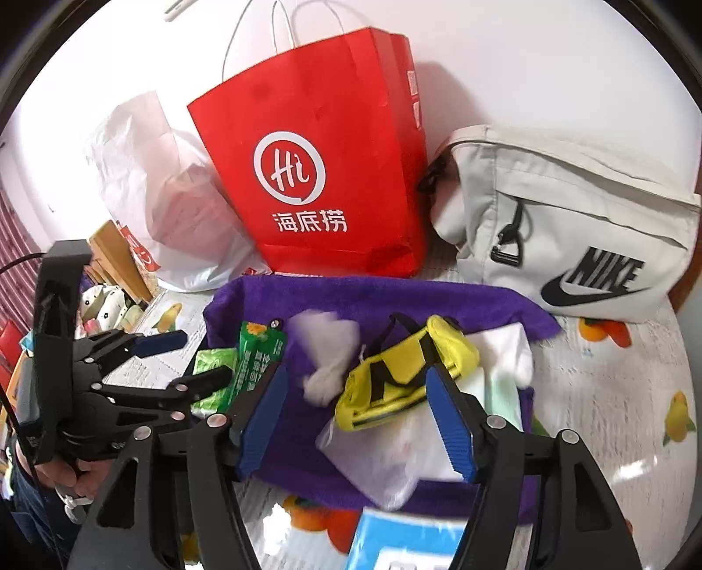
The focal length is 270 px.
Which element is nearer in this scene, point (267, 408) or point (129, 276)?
point (267, 408)

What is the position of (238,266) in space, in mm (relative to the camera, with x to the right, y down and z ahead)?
(-177, -48, 377)

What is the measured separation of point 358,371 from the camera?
0.211 m

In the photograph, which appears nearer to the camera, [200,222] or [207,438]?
[207,438]

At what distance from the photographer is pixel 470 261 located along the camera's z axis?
0.266m

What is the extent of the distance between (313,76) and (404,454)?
0.293 metres

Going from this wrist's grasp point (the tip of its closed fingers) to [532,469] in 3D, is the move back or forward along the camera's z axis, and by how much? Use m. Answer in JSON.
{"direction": "back", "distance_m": 0.070}

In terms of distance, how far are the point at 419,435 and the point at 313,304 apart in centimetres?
19.7

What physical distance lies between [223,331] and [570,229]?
1.250 ft

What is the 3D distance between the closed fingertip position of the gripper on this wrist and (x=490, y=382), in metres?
0.099

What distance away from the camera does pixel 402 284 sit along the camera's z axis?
0.273 m

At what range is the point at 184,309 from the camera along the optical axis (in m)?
0.383

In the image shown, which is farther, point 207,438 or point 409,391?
point 409,391

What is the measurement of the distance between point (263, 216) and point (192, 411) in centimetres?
24.1

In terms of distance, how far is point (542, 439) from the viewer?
66 millimetres

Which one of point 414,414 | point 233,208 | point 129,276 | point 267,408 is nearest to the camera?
point 267,408

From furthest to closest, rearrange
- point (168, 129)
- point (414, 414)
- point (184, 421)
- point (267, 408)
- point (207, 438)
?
point (168, 129) > point (414, 414) > point (184, 421) > point (267, 408) > point (207, 438)

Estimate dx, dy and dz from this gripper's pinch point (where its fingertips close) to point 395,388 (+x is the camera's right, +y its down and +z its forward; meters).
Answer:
(0.026, 0.027, 0.052)

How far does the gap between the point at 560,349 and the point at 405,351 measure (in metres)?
0.169

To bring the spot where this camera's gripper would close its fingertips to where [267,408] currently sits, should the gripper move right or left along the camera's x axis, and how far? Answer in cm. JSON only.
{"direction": "left", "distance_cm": 3.3}

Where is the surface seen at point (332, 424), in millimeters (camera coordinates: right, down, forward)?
(-20, 104, 205)

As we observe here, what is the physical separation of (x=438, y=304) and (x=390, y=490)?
0.593ft

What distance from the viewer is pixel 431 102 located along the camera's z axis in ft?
0.826

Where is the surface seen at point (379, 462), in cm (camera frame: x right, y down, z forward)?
(1.6, 11.5, 16.4)

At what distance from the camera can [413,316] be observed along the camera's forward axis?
0.898 ft

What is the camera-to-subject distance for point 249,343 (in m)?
0.265

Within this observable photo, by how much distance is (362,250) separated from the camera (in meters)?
0.292
